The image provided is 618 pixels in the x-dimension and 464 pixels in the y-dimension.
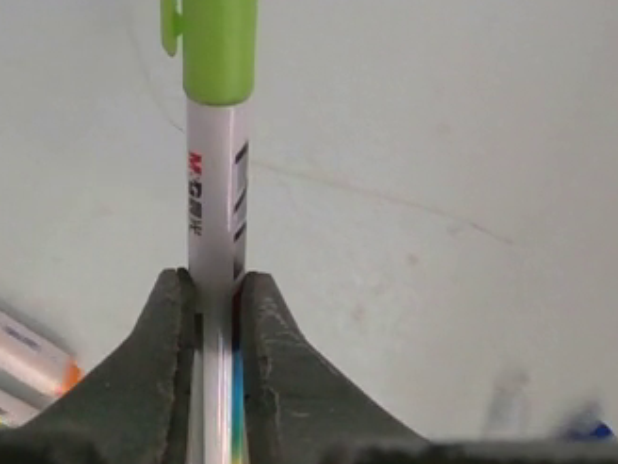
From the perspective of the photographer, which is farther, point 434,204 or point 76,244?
point 434,204

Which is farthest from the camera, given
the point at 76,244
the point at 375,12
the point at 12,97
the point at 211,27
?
the point at 375,12

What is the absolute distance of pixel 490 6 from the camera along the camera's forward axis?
10.73 inches

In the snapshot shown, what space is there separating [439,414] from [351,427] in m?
0.244

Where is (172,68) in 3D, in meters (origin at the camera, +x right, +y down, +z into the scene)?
(-0.039, -0.047, 0.227)

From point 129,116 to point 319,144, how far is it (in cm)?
6.3

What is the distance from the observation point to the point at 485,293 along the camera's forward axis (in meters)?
0.308

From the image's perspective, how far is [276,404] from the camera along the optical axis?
0.283 feet

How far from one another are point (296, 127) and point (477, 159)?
2.88 inches

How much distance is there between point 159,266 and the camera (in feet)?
0.797

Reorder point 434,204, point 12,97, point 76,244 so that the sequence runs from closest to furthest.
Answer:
point 12,97
point 76,244
point 434,204

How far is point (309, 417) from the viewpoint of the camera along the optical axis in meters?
0.083

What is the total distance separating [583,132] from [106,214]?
0.181 m

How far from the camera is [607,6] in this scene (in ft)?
0.974

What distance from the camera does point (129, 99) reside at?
0.734 ft

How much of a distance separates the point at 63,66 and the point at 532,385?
224 millimetres

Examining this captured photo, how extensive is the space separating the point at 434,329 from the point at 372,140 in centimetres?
7.8

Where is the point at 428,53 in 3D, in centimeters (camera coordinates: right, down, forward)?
(3.8, -5.8, 26.7)

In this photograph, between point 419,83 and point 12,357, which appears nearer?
point 12,357

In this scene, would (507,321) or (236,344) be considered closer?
(236,344)

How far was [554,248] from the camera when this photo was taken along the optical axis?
319 millimetres

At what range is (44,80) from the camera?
0.692 feet

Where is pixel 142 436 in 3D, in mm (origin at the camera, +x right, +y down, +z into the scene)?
(-16, 19, 76)
